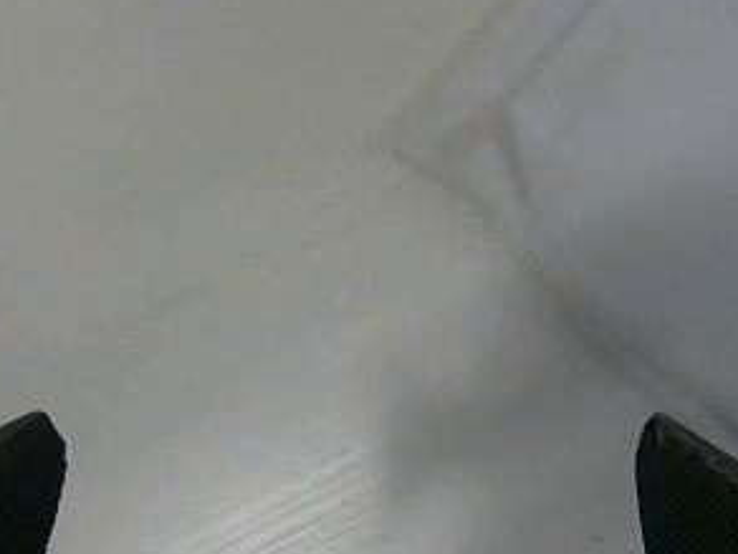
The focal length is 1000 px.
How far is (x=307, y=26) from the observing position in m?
0.35

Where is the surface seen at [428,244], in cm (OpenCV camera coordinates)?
(2.0, -1.1, 33.2)

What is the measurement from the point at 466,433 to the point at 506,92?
0.373ft

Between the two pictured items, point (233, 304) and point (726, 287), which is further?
point (233, 304)

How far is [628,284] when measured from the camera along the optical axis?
32.0 cm

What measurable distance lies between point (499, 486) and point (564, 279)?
0.07 m

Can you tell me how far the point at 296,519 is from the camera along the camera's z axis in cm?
33.0

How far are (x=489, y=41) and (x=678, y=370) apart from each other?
0.410ft

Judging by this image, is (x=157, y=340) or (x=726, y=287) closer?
(x=726, y=287)

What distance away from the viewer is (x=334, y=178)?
340 millimetres

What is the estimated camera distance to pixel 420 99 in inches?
13.27

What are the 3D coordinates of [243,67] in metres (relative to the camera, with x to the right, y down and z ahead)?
(-0.043, -0.073, 0.349)

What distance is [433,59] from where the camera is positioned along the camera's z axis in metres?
0.34

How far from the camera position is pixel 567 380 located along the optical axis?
1.051 ft

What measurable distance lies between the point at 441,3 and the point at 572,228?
0.290 feet

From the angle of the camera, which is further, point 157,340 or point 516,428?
point 157,340

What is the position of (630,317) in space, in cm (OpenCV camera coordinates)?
(8.4, 1.3, 31.9)

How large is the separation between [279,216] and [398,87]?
59 millimetres

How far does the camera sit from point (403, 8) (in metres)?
0.34

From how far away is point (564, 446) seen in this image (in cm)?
31.8

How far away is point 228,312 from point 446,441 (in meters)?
0.09
